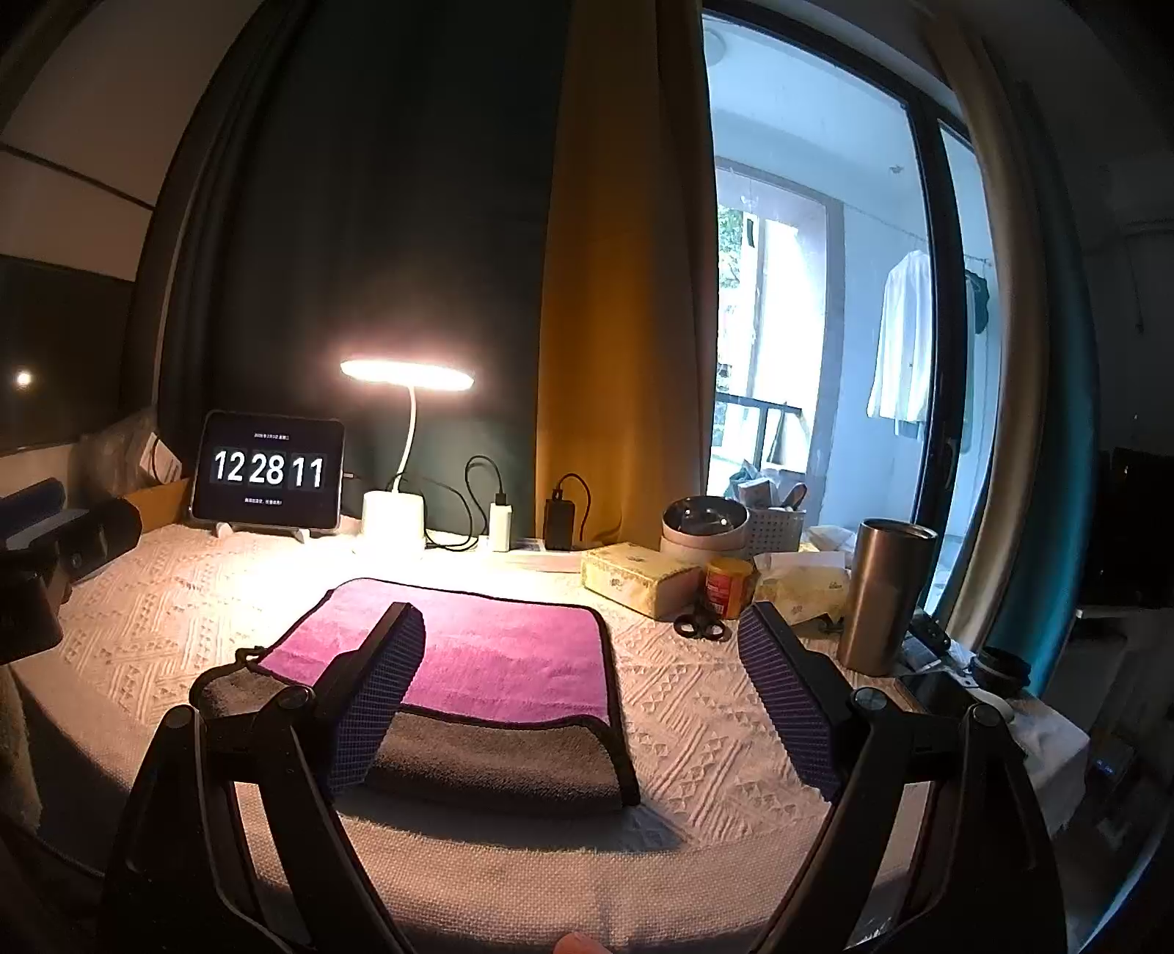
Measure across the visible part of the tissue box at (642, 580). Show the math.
True span ≈ 14.9 cm
Edge pixels: (581, 558), (694, 599)
Apparent span = √((694 - 581)² + (599 - 558)²) = 120 px
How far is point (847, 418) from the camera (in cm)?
212.7
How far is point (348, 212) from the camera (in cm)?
56.9
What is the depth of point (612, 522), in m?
0.690
